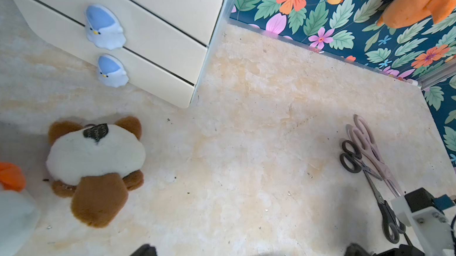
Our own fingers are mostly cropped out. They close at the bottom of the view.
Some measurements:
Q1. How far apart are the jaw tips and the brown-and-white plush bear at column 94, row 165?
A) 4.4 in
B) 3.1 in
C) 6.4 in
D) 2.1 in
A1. C)

